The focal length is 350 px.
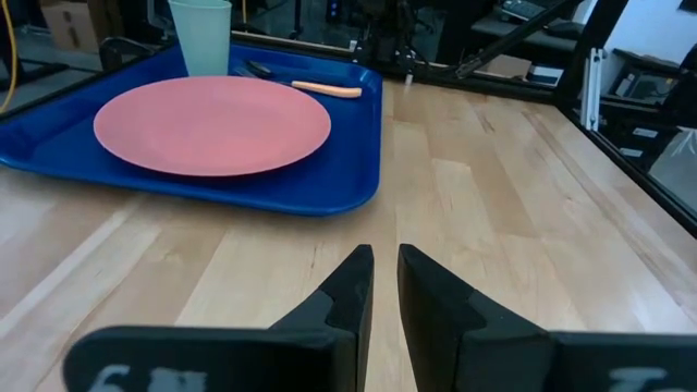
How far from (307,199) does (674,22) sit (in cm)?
367.3

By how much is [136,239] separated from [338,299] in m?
0.267

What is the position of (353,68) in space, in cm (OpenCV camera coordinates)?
(0.3, -24.2, 64.7)

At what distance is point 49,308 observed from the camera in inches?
8.61

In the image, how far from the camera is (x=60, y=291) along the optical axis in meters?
0.230

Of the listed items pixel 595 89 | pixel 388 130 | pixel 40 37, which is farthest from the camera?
pixel 40 37

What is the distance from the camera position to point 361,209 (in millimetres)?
348

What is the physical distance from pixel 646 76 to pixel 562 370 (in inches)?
152.80

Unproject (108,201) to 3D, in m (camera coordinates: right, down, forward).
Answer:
(-0.214, 0.002, 0.307)

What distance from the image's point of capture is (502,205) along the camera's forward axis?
0.388 meters

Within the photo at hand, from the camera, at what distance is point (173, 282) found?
249mm

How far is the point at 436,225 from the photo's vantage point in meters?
0.342

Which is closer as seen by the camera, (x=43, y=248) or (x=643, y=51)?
(x=43, y=248)

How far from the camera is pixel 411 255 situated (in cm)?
9.8

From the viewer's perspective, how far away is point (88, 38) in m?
3.249

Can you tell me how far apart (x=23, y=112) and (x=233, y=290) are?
31.7 centimetres

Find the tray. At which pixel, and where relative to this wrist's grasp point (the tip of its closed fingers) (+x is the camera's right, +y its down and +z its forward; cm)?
[272,191], offset (-8.8, -2.8, 24.0)

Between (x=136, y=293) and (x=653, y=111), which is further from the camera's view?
(x=653, y=111)
